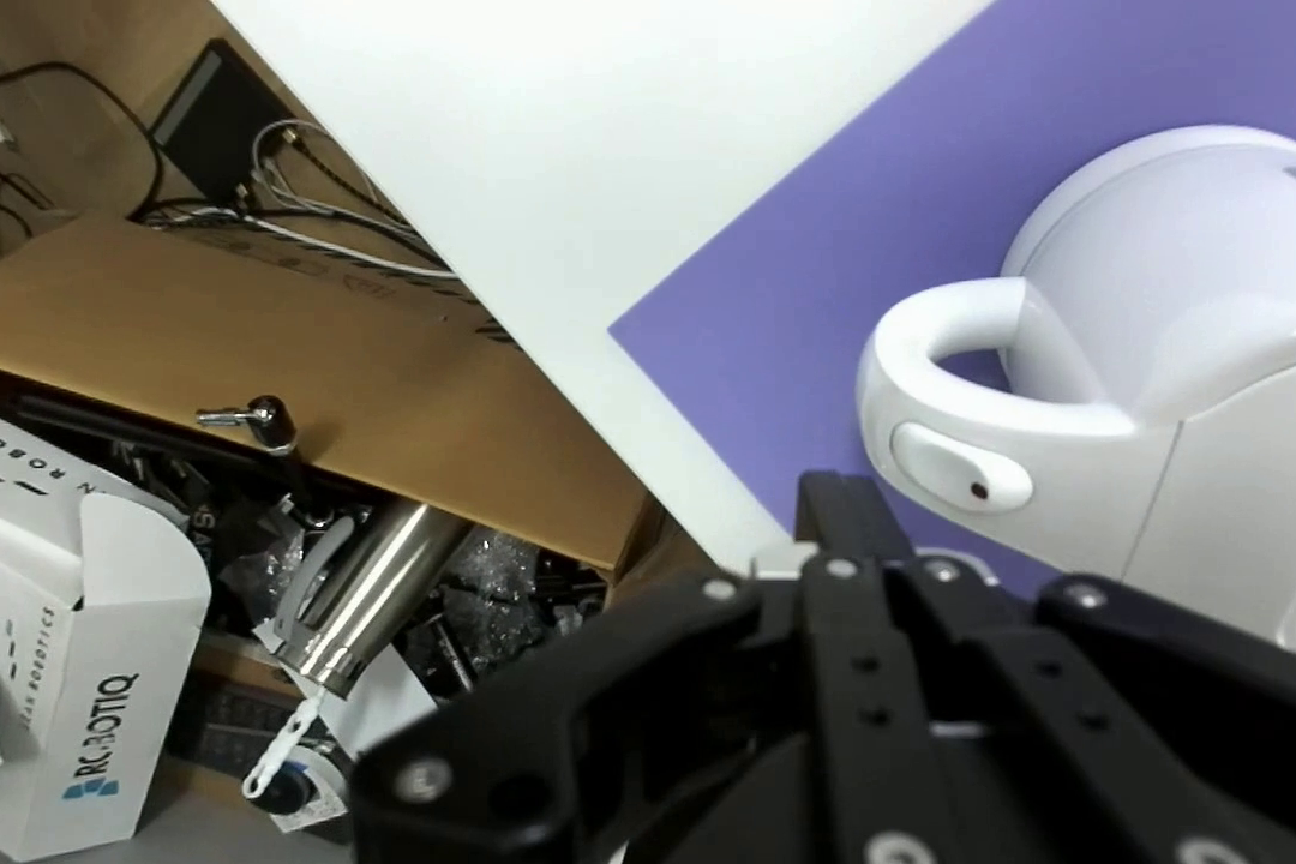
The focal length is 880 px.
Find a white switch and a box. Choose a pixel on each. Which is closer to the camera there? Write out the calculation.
White switch: pixel (975, 478), depth ≈ 21.7 cm
Box: pixel (52, 553), depth ≈ 79.5 cm
Comparison: 21.7 < 79.5
Closer: white switch
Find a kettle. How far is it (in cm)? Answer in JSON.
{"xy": [1204, 454], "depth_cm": 19.9}
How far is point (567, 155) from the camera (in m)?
0.38
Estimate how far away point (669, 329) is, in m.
0.41
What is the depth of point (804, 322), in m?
0.39
